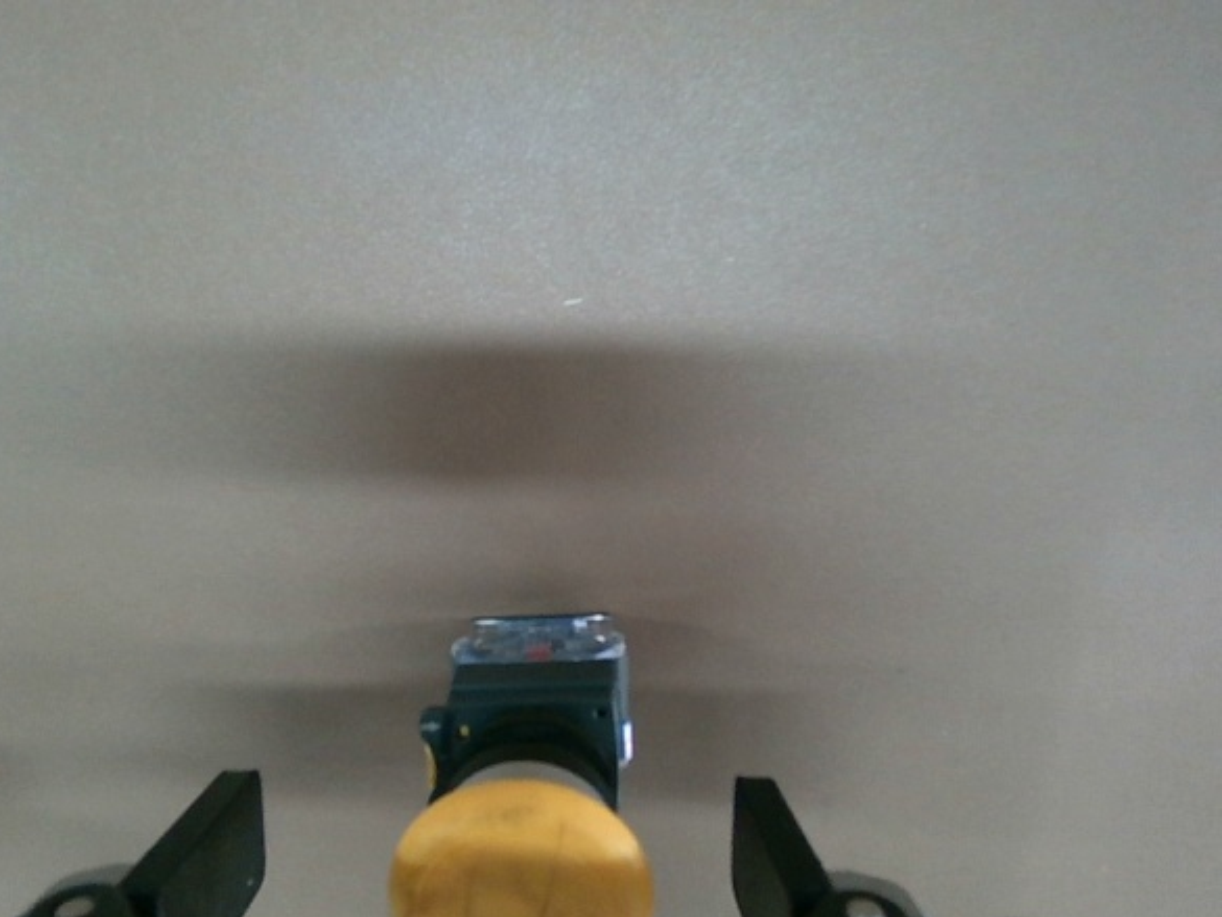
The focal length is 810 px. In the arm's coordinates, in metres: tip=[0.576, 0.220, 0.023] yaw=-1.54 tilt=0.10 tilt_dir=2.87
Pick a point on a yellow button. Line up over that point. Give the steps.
Yellow button: at (523, 899)
Going straight down, the gripper lands at: (505, 798)
Offset right in the image ~ 0.007 m
Offset up in the image ~ 0.016 m (measured in the arm's xy plane; from this camera angle, the point appears below the landing spot)
Image right, in the arm's axes = (cos(yaw), sin(yaw)) = (cos(-1.54), sin(-1.54)) = (0.031, -1.000)
Image up, in the arm's axes = (-sin(yaw), cos(yaw)) = (1.000, 0.031)
Move = offset right * image right + offset up * image up = 0.007 * (0.031, -1.000) + 0.016 * (1.000, 0.031) = (0.016, -0.007) m
Target = tip + move = (0.576, 0.220) + (0.016, -0.007) = (0.592, 0.213) m
Length of the move = sqrt(0.016**2 + (-0.007)**2) = 0.017 m
Lined up already (within 0.02 m)? 0.017 < 0.02, so yes
